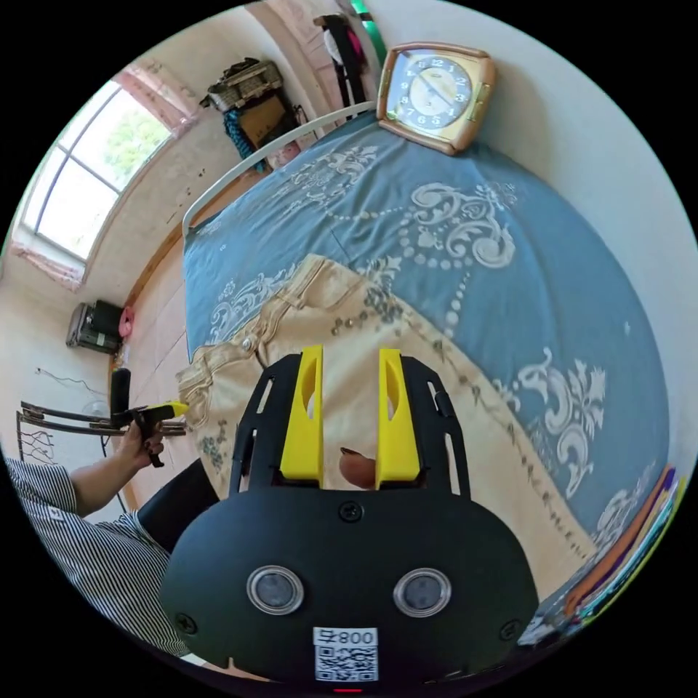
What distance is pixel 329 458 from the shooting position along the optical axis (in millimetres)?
273

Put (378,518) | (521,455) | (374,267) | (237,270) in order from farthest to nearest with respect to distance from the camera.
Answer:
(237,270) → (374,267) → (521,455) → (378,518)

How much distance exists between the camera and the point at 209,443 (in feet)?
1.062

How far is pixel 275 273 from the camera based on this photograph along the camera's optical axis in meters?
0.401

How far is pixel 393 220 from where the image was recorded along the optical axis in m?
0.349

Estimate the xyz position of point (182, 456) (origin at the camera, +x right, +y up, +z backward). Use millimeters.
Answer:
(-1345, -800, -1176)

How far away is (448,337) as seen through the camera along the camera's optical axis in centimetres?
28.3

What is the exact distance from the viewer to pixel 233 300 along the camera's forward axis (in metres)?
0.420

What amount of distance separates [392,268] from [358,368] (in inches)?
7.13

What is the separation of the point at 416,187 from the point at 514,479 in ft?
1.910

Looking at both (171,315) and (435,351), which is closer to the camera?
(435,351)

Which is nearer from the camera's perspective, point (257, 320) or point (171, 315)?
point (257, 320)

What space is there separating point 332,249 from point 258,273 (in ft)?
0.595

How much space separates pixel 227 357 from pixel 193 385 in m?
0.114

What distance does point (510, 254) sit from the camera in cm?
27.1

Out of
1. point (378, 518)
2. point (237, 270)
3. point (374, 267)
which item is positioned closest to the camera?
point (378, 518)

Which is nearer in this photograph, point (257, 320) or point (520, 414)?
point (520, 414)

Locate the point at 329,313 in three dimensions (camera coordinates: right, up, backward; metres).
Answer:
(-0.035, 0.069, -0.325)

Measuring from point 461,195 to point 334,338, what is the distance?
40.7 cm

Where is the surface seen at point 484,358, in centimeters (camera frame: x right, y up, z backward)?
(19.5, -0.4, -26.2)

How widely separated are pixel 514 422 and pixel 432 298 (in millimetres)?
223

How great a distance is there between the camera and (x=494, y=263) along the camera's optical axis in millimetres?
278

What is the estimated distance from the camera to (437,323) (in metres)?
0.292
